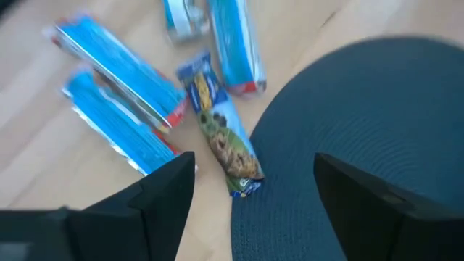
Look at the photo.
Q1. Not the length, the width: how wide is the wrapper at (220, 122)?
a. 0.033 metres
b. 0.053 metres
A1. a.

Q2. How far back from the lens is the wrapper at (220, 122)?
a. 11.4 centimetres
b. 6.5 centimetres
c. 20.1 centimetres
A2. c.

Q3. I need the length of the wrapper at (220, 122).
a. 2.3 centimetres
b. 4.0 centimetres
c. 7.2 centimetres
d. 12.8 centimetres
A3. d.

